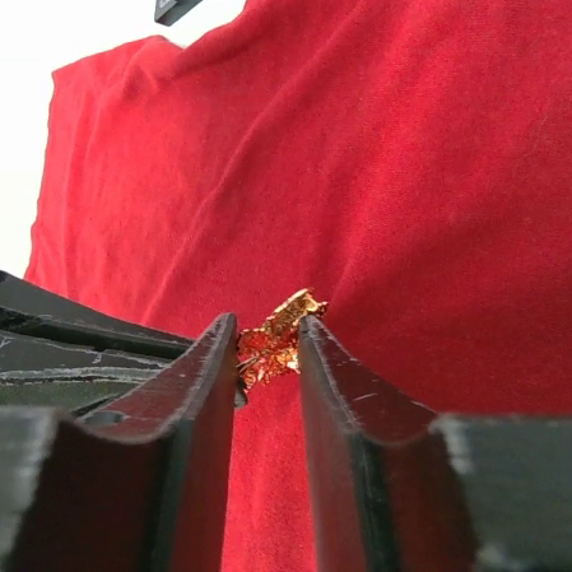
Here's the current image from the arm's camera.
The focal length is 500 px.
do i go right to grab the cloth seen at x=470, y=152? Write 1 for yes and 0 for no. 1
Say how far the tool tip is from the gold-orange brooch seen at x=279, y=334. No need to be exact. From the end effector fingertips to the gold-orange brooch seen at x=279, y=334 it is 6 mm.
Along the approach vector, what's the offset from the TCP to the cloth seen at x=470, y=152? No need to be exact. The along-axis distance from the fingertips to the cloth seen at x=470, y=152 works out to 24 mm.
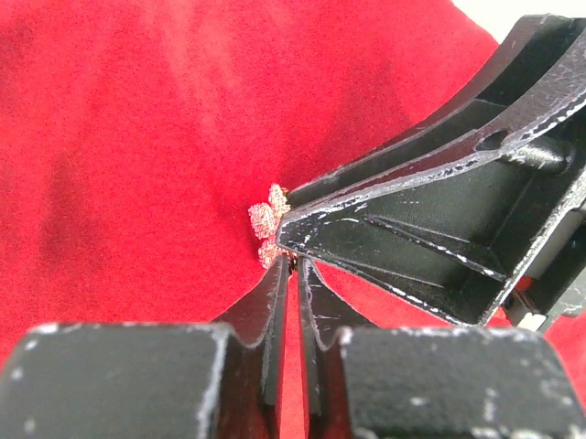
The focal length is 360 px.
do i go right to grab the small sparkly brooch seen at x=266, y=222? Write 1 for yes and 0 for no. 0
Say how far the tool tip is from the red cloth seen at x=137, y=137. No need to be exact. From the end effector fingertips to the red cloth seen at x=137, y=137 it is 87 mm.
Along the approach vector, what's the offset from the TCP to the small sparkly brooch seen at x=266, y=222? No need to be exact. The along-axis distance from the fingertips to the small sparkly brooch seen at x=266, y=222 works out to 22 mm.
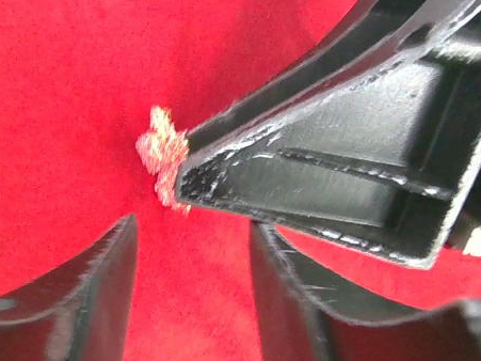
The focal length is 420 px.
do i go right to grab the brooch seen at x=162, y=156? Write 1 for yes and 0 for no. 0
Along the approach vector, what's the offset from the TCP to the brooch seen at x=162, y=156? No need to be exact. The along-axis distance from the fingertips to the brooch seen at x=162, y=156 works out to 28 mm.
